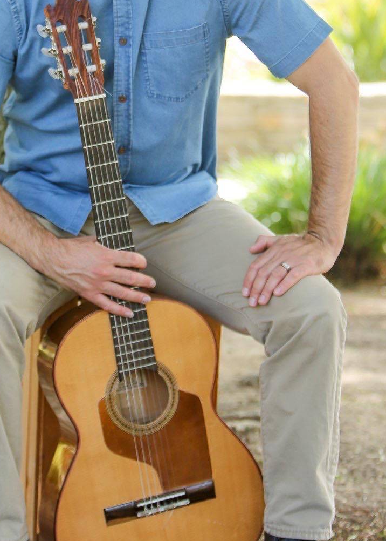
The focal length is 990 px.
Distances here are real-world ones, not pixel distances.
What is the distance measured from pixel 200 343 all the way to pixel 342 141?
0.67 metres

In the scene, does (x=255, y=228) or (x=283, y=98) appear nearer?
(x=255, y=228)

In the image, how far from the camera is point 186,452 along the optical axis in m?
2.53

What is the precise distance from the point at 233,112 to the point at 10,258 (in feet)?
14.0

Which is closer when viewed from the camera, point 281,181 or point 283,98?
point 281,181

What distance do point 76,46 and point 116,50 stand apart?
0.58ft

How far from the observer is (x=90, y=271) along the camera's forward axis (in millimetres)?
2443

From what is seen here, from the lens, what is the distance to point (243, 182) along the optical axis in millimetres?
5652

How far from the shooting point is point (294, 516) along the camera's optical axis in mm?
2490

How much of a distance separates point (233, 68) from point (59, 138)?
6.63m

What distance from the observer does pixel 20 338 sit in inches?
94.1

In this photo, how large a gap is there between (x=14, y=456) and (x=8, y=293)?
391 mm

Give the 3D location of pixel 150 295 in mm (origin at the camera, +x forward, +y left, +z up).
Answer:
(2527, 109, -63)

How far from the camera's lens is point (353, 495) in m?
3.09

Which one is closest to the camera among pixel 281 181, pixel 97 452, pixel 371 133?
pixel 97 452

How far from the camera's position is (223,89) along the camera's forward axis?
6.65m

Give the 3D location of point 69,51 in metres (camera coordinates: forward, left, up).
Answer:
(2.44, 0.31, 0.54)

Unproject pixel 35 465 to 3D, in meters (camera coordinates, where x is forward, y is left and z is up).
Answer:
(2.68, 0.42, -0.52)

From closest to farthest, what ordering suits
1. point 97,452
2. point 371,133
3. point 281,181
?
point 97,452 → point 281,181 → point 371,133

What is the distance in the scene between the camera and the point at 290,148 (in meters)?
6.58

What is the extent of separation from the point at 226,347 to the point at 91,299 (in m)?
1.83

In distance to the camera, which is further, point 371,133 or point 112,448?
point 371,133

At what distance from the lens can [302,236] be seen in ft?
8.81
